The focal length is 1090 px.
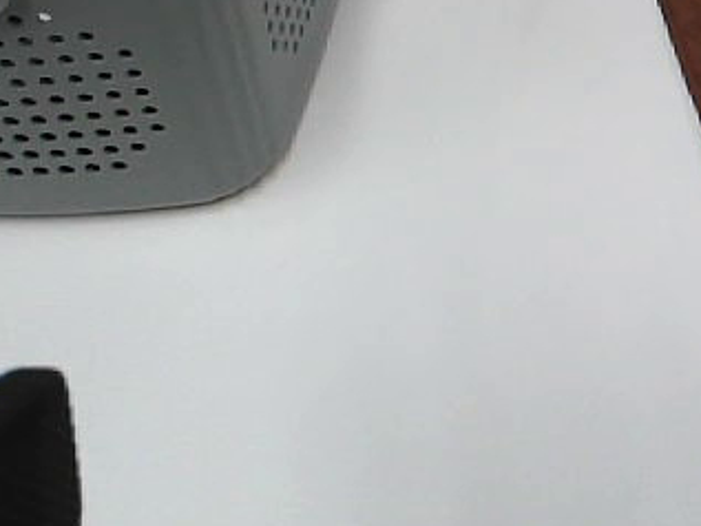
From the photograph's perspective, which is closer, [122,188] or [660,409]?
[660,409]

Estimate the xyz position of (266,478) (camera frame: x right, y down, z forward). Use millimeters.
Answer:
(-29, 75, 399)

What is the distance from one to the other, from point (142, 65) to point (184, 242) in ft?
0.31

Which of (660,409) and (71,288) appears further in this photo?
(71,288)

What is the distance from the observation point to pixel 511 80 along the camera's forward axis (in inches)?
19.51

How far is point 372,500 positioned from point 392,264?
3.89 inches

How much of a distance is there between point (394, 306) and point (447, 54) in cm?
14.3

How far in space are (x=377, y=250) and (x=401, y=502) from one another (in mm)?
107

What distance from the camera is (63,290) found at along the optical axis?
18.12 inches

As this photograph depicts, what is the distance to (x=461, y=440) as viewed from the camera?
0.40m

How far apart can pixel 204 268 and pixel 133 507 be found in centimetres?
10.0

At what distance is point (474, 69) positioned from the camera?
504mm

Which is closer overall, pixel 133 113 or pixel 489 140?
pixel 133 113

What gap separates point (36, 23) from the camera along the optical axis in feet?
1.24

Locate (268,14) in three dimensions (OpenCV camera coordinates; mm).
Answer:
(-32, -98, 428)

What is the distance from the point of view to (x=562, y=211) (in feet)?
1.47

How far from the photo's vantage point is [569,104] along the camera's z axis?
1.584 feet

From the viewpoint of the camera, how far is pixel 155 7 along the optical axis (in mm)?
375

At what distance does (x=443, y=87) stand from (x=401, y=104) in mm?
22

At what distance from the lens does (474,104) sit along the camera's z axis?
19.31 inches

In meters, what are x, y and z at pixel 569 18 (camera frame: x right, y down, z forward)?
(0.106, -0.118, 0.515)
